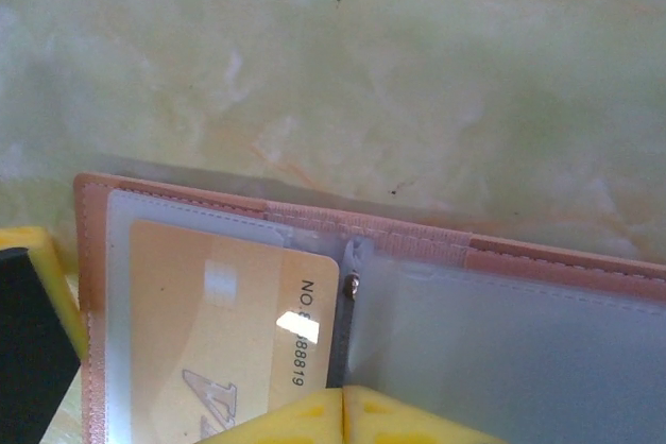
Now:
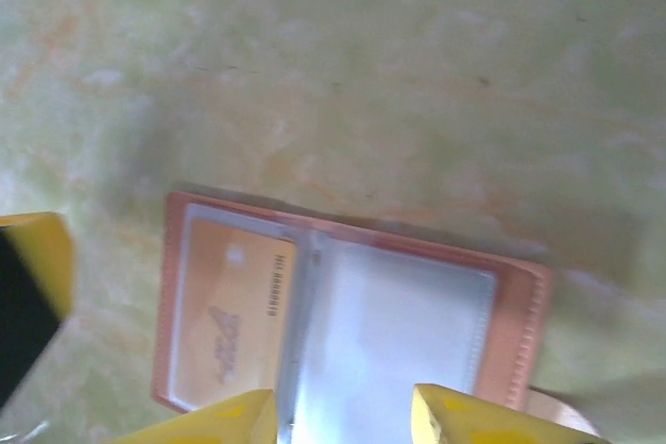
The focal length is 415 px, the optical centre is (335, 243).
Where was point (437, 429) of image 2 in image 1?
on the gripper
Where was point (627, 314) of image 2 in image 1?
out of view
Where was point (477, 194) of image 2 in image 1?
[597, 197]
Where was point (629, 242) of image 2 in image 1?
out of view
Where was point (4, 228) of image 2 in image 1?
moved
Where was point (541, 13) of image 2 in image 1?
out of view
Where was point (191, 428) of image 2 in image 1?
on the gripper
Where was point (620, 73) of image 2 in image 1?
out of view
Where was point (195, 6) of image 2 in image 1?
out of view
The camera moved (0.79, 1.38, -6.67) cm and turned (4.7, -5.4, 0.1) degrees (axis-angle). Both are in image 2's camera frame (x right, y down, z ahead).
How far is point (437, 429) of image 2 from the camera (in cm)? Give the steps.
Same point in image 1: it moves with the camera, so can't triangulate
Estimated depth ≈ 7.1 cm
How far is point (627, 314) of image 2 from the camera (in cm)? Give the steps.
Same point in image 1: out of view, so can't triangulate
Estimated depth ≈ 12.2 cm
